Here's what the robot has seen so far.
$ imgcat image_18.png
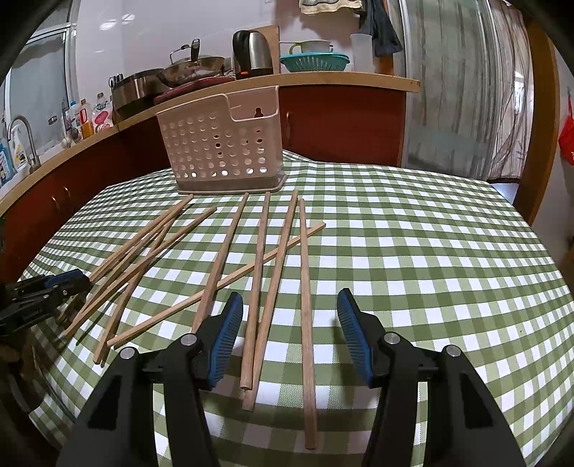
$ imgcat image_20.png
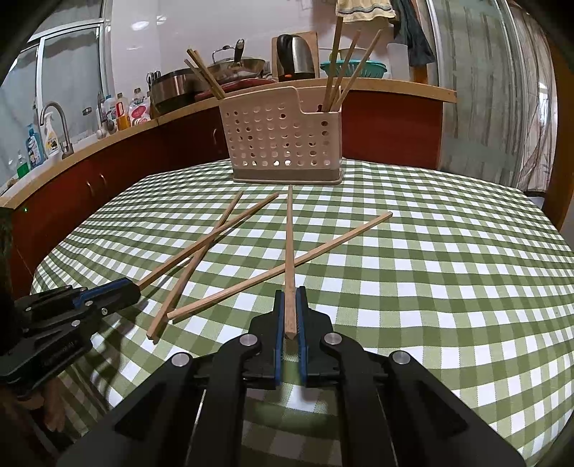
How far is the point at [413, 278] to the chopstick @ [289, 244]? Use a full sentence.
The distance from the point at [413, 278] to the chopstick @ [289, 244] is 0.107 m.
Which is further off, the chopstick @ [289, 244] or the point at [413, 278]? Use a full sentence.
Given the chopstick @ [289, 244] and the point at [413, 278], the farther one from the lens is the chopstick @ [289, 244].
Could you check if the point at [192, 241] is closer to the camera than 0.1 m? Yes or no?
No
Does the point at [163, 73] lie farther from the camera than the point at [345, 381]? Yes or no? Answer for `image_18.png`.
Yes
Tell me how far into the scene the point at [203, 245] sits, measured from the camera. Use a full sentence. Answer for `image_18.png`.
The point at [203, 245] sits 0.219 m from the camera.
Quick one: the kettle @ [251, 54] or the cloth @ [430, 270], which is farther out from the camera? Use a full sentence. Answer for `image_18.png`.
Between the cloth @ [430, 270] and the kettle @ [251, 54], the one lying at greater depth is the kettle.
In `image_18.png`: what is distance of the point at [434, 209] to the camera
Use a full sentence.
The point at [434, 209] has a depth from the camera of 0.239 m.
